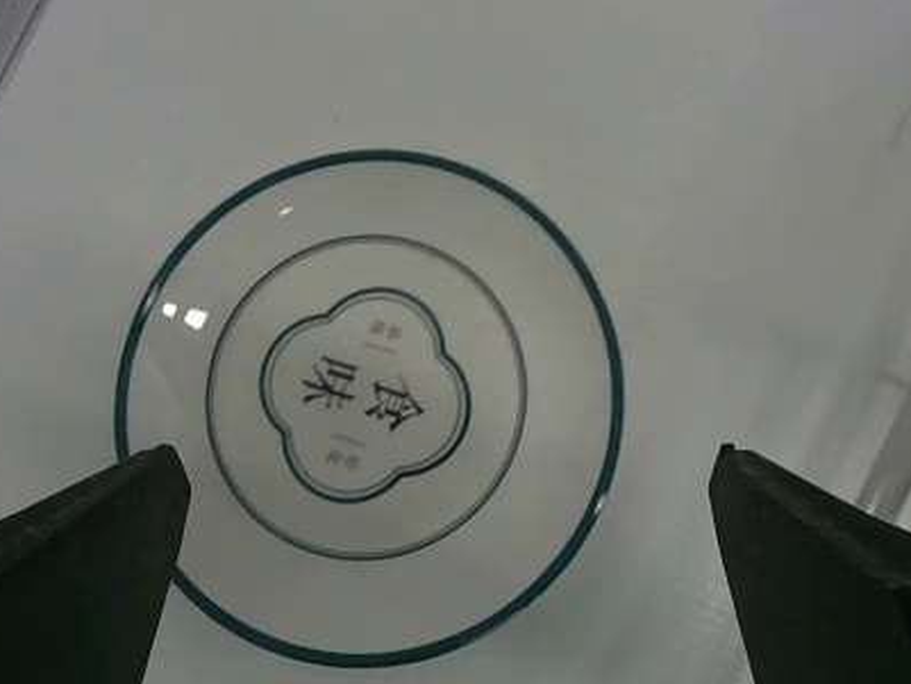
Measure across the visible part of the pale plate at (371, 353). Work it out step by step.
Physical size ≈ 18.7 cm
Opposite edges: (268, 178), (480, 633)
Size in pixels = √((480 - 268)² + (633 - 178)²) = 502 px
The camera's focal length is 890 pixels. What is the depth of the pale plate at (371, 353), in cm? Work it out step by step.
Depth = focal length × physical size / size in pixels = 890 × 18.7 / 502 = 33.2 cm
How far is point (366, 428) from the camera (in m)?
0.324
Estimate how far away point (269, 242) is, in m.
0.340
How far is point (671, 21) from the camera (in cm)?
34.4
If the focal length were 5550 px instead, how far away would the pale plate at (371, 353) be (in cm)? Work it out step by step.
Depth = focal length × physical size / size in pixels = 5550 × 18.7 / 502 = 206.7 cm
